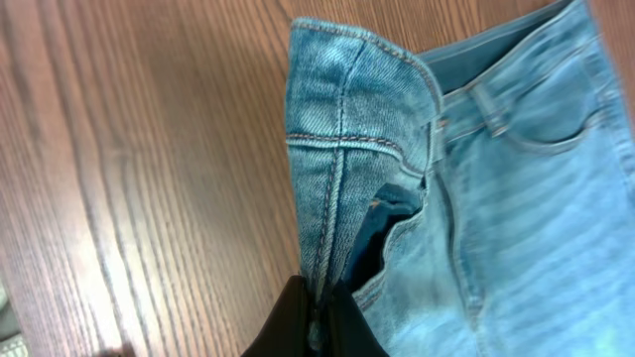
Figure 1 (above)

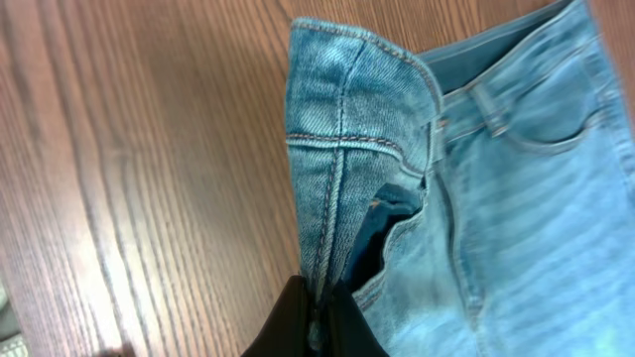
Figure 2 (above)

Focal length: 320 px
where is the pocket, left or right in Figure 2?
right
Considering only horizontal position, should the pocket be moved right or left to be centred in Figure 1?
left
